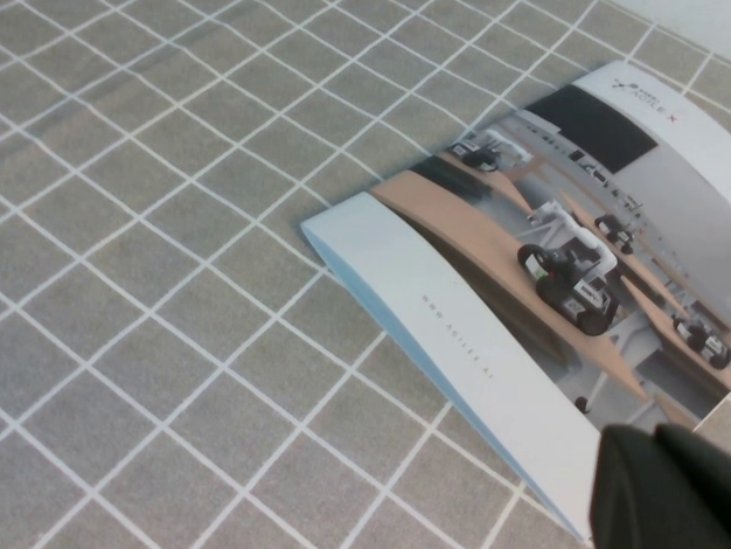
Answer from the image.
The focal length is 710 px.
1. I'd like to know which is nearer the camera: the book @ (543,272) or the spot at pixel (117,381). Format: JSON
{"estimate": "spot at pixel (117,381)"}
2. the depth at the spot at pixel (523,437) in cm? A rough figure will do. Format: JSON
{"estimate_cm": 33}
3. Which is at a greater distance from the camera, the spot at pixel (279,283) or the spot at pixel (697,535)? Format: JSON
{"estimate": "spot at pixel (279,283)"}
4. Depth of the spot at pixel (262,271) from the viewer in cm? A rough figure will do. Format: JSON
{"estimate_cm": 38}
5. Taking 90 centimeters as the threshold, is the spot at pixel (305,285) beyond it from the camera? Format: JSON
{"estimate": false}
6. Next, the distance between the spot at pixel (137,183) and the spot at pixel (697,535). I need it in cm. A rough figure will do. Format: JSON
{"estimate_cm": 37}
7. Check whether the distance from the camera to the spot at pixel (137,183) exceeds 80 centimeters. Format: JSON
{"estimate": false}
